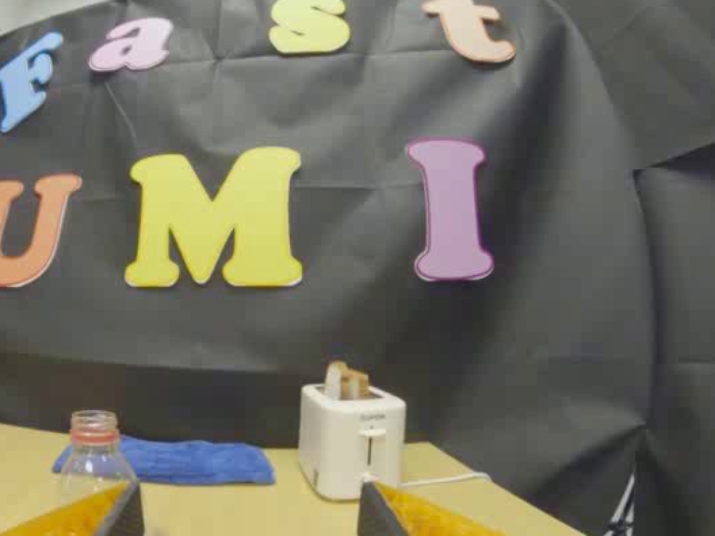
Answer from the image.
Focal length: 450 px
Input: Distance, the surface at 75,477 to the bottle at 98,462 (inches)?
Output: 0.8 inches
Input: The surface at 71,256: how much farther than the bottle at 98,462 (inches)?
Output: 23.4 inches
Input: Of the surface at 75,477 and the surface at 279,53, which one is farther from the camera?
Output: The surface at 279,53
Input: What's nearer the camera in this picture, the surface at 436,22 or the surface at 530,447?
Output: The surface at 530,447
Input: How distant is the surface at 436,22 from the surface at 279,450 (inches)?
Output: 47.4 inches
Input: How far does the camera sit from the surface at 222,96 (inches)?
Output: 36.4 inches
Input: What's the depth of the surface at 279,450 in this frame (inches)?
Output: 30.5 inches
